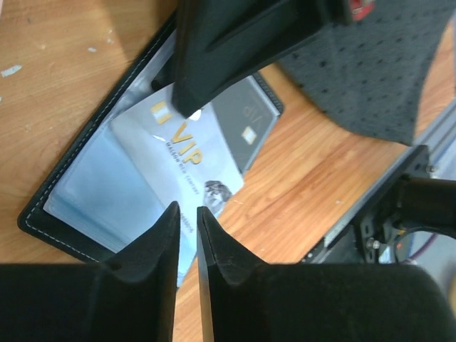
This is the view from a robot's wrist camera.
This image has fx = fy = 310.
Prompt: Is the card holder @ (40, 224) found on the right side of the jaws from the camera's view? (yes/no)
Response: No.

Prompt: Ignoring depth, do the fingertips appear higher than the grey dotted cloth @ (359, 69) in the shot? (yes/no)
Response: No.

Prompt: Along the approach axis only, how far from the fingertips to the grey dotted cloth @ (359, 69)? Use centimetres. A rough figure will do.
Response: 17 cm.

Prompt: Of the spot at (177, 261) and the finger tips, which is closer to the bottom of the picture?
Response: The spot at (177, 261).

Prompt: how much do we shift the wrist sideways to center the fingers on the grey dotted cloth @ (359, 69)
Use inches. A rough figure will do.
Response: Right by 6 in.

